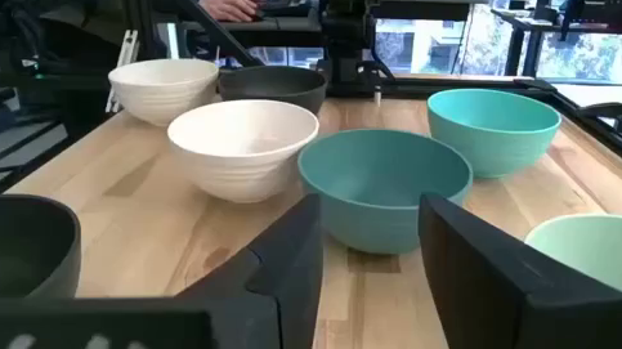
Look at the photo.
- Grasp planning: width of the white bowl at pixel (238,138)?
A) 6.7 cm
B) 10.9 cm
- B
- I'd like the distance from the camera to the white bowl at pixel (238,138).
A) 105.6 cm
B) 23.3 cm
C) 49.6 cm
D) 224.9 cm
- C
- The white bowl at pixel (238,138) from the black bowl at pixel (244,80), distance?
A) 21.0 cm
B) 14.9 cm
C) 7.5 cm
D) 10.6 cm
- B
